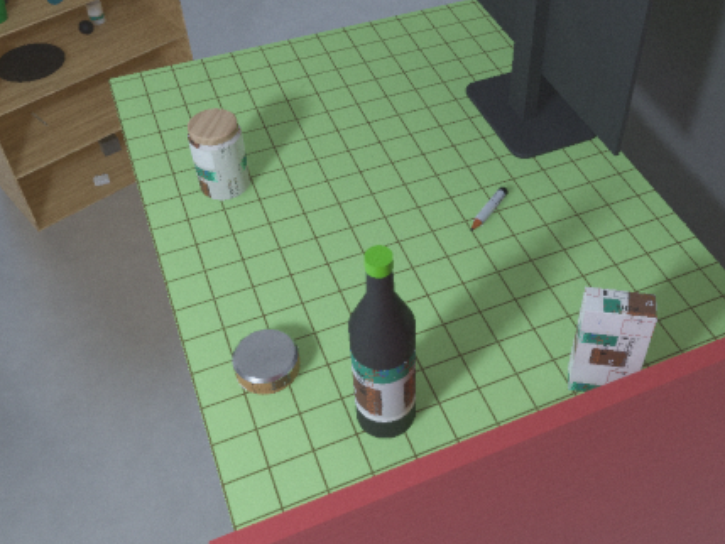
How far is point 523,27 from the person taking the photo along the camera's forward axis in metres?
1.346

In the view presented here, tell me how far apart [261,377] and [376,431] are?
16.2 cm

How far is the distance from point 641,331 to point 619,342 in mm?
33

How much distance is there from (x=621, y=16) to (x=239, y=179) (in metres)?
0.625

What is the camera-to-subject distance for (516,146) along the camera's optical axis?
1.416 meters

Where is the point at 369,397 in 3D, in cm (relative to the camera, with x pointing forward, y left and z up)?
(102.5, -0.9, -14.7)

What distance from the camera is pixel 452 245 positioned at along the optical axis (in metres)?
1.291

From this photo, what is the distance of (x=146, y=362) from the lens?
2317 millimetres

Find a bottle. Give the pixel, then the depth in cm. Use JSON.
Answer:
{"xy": [382, 352], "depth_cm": 94.8}

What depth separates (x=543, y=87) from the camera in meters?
1.517

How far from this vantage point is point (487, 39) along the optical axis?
1.636 meters

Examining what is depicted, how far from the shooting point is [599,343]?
1.031 meters

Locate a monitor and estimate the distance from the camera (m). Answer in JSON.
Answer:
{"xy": [558, 9], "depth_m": 1.270}

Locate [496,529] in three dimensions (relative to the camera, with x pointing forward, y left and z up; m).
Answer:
(0.823, -0.127, -0.243)

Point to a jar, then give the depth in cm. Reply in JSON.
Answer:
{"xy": [218, 154], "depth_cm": 129.8}

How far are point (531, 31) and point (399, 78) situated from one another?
31.6 cm

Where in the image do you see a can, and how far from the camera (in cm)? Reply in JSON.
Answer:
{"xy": [266, 362], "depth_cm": 113.1}

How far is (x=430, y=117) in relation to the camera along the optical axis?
1489mm
